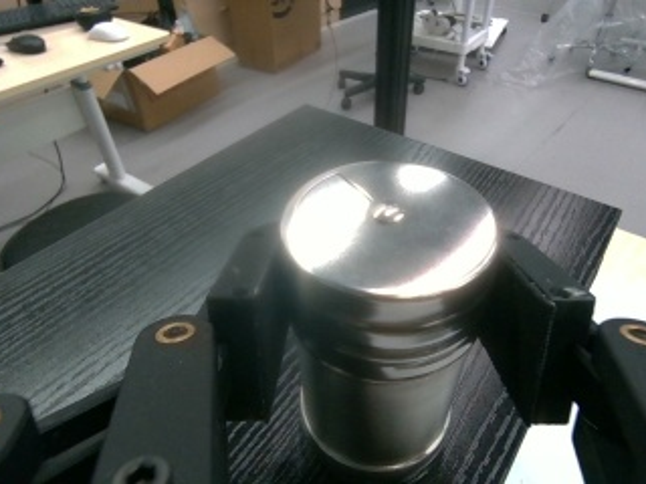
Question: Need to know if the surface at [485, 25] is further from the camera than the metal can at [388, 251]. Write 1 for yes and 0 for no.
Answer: 1

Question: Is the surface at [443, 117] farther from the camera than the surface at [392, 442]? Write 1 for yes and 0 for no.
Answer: 1

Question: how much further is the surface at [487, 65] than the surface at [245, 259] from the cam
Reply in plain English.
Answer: Looks like 250.4 cm.

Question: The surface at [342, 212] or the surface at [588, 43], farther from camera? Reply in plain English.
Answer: The surface at [588, 43] is farther.

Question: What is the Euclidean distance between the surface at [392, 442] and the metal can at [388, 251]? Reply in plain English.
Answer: My estimate is 4.4 cm.

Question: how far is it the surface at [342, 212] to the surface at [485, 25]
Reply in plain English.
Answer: I'd say 294.0 cm.

